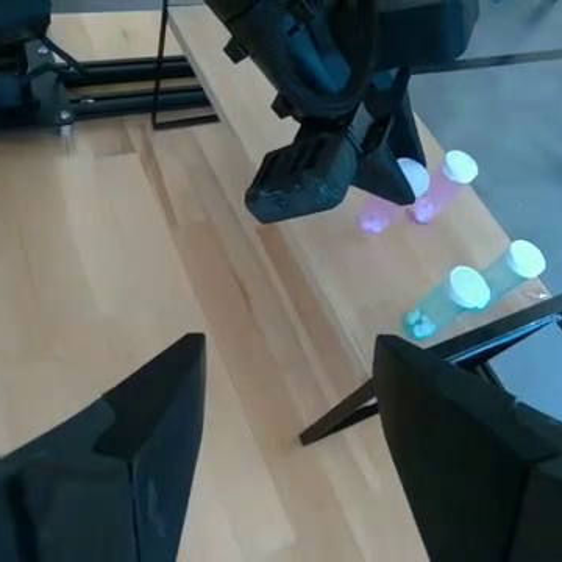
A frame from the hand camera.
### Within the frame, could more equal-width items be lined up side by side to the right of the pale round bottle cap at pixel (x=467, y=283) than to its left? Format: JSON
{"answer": "no"}

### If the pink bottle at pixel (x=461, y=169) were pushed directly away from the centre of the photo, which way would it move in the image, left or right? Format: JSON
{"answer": "right"}

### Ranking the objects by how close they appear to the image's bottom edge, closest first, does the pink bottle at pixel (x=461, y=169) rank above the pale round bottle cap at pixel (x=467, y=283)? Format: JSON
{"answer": "no"}

